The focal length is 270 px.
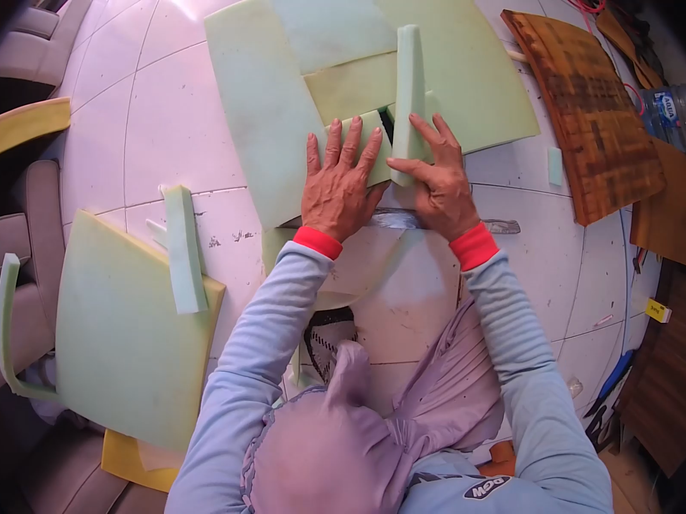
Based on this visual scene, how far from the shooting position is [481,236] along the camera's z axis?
0.316 metres

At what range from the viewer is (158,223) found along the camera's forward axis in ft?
1.665

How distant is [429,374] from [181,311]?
50.6 cm

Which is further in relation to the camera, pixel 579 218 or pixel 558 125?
pixel 579 218

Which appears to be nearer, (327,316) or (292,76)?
(292,76)

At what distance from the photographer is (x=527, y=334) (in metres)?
0.280

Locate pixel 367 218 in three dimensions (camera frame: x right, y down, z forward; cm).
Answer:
(3.6, -5.7, 38.9)

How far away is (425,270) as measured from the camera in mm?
518

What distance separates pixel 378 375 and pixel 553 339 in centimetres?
51.6

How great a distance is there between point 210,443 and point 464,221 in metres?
0.393

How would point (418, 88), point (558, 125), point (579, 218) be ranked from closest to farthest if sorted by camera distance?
1. point (418, 88)
2. point (558, 125)
3. point (579, 218)

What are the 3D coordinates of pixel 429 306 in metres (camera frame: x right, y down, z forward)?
(0.182, 0.103, 0.533)

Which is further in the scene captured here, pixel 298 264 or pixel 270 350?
pixel 298 264

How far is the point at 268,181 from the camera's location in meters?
0.378

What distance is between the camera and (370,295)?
531mm

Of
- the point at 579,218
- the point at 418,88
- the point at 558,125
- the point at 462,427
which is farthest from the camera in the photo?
the point at 579,218

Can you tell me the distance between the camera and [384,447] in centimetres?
18.9

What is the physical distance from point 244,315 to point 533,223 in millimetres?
611

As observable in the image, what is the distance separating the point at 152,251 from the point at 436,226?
57.8 cm

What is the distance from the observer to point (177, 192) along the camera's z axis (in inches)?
17.91

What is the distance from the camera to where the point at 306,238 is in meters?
0.354

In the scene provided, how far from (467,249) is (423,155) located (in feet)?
0.477

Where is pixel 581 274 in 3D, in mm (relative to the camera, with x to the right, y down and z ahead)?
(657, 39, 503)
